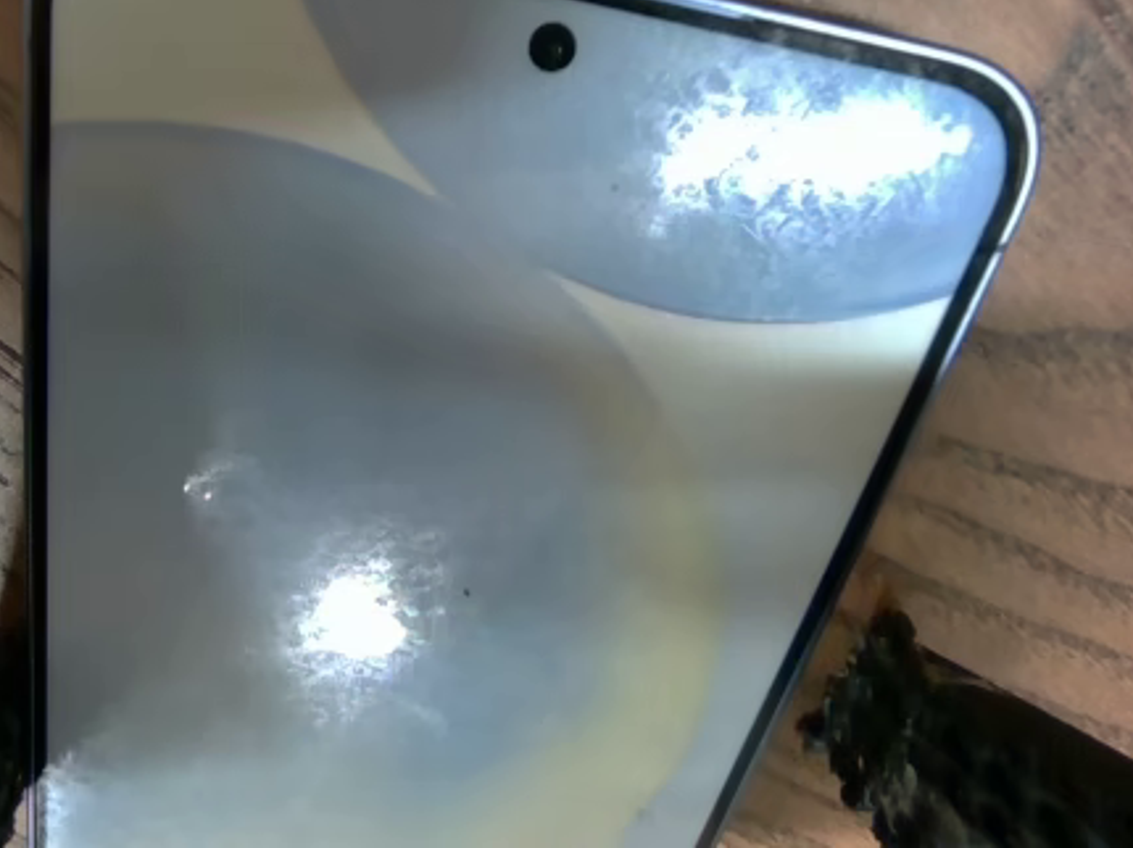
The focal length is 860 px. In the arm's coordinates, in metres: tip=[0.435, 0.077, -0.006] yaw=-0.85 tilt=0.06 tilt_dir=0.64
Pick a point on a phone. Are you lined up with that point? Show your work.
Phone: at (517, 230)
Where the gripper would land: (449, 677)
Error right in the picture ≈ 0.005 m
Error up in the picture ≈ 0.051 m
Picture right, in the arm's axes = (cos(yaw), sin(yaw)) = (cos(-0.85), sin(-0.85)) = (0.660, -0.751)
Picture up, in the arm's axes = (-sin(yaw), cos(yaw)) = (0.751, 0.660)
Move = error right × picture right + error up × picture up = 0.005 × (0.660, -0.751) + 0.051 × (0.751, 0.660) = (0.042, 0.030) m
New position = tip + move = (0.435, 0.077) + (0.042, 0.030) = (0.477, 0.107) m
Length of the move = √(0.042² + 0.030²) = 0.052 m
Lined up (within 0.02 m)? 0.052 ≥ 0.02, so no
